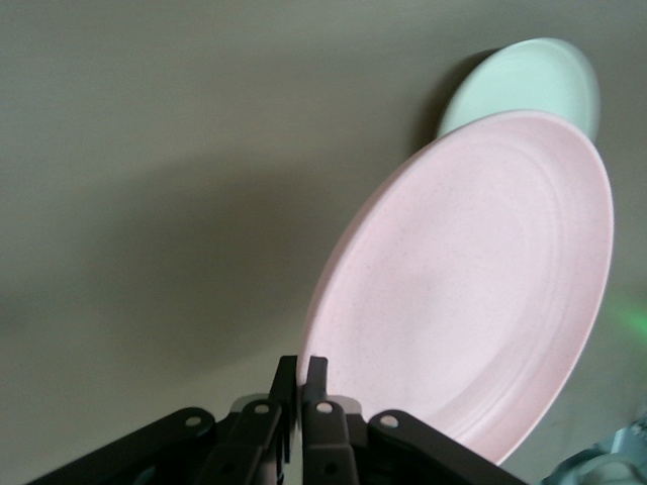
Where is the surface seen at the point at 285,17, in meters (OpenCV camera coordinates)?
(-0.032, -0.177, 0.300)

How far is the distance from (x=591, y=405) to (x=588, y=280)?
66.7 cm

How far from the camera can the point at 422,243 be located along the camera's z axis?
0.17 metres

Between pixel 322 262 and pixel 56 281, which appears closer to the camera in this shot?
pixel 56 281

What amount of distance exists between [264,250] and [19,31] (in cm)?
23.0

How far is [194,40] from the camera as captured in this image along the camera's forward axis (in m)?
0.28

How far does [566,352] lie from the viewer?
0.22 metres

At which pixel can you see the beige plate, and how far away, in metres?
[526, 82], 0.387 metres

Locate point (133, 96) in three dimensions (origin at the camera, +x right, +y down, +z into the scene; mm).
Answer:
(-141, -110, 285)

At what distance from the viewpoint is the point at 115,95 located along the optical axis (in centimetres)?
28.1

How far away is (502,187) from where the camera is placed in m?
0.18

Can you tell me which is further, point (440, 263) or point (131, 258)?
point (131, 258)

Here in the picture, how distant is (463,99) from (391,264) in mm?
263

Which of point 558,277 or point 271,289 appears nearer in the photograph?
point 558,277

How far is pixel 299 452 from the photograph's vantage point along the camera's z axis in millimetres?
323

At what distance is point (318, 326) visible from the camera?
14.4 centimetres

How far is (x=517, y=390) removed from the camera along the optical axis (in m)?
0.22

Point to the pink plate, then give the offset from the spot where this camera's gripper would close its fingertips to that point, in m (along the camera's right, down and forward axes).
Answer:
[475,284], offset (0.084, -0.044, 0.030)

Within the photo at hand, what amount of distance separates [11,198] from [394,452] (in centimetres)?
31.9
